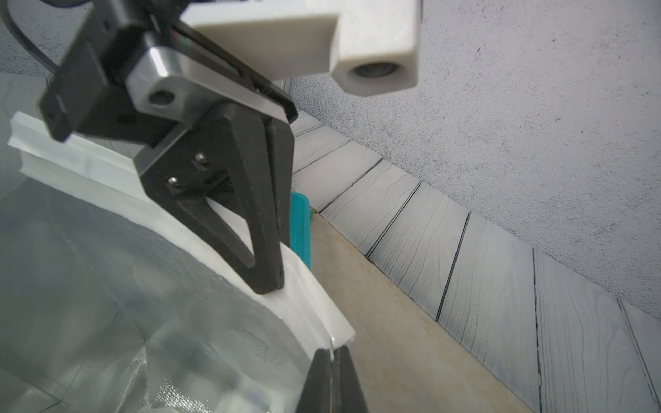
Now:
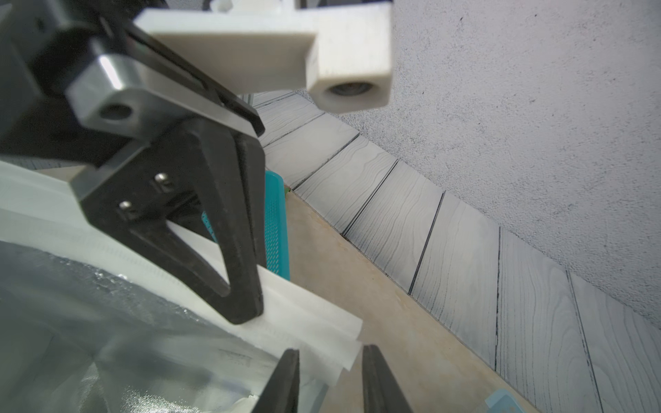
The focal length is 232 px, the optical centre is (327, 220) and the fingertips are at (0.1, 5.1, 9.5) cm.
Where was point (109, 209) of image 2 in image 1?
[161, 184]
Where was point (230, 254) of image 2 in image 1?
[256, 230]
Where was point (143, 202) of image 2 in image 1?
[186, 179]
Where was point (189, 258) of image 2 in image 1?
[223, 231]
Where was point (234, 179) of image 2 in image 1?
[262, 160]
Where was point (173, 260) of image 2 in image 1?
[209, 231]
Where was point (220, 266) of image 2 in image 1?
[247, 240]
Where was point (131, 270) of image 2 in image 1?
[180, 238]
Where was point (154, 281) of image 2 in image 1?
[197, 249]
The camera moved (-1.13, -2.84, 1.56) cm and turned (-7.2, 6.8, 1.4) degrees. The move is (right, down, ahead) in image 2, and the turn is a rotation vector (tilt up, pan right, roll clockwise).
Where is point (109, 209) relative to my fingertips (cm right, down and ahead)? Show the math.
In image 1: (161, 184)
Lens distortion: small
With the camera's turn undone = (161, 184) rotated by (7.2, -6.8, -1.4) degrees = (108, 153)
Parallax in y = 153 - 209 = -56 px
Pixels from centre = 153 - 220 = -67 px
Depth = (focal length * move down - pixels from centre * move ahead) / parallax = (232 * (-2.84) - (-67) * 1.56) / (-56) = (-658.88 - (-104.52)) / (-56) = -554.36 / (-56) = 9.9 cm
Right of the camera = (x - centre x) * depth / focal length = (109 - 327) * 9.9 / 232 = -9.3 cm
Down from the camera = (y - centre y) * depth / focal length = (209 - 220) * 9.9 / 232 = -0.5 cm
From the fingertips = (right, down, depth) - fingertips = (-9.3, -0.5, 9.9) - (0.1, 5.1, 9.5) = (-9.4, -5.6, 0.4) cm
Would the fingertips close on that exact spot? no
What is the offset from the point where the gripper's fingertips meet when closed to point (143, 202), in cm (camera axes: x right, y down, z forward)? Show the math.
In image 1: (186, 179)
Lens distortion: small
With the camera's turn undone = (186, 179) rotated by (7.2, -6.8, -1.4) degrees = (138, 147)
Parallax in y = 147 - 202 = -55 px
Pixels from centre = 147 - 220 = -73 px
Depth = (focal length * move down - pixels from centre * move ahead) / parallax = (232 * (-2.84) - (-73) * 1.56) / (-55) = (-658.88 - (-113.88)) / (-55) = -545 / (-55) = 9.9 cm
Right of the camera = (x - centre x) * depth / focal length = (143 - 327) * 9.9 / 232 = -7.9 cm
Down from the camera = (y - centre y) * depth / focal length = (202 - 220) * 9.9 / 232 = -0.8 cm
From the fingertips = (right, down, depth) - fingertips = (-7.9, -0.8, 9.9) - (0.1, 5.1, 9.5) = (-8.0, -5.9, 0.4) cm
Would the fingertips close on that exact spot? no
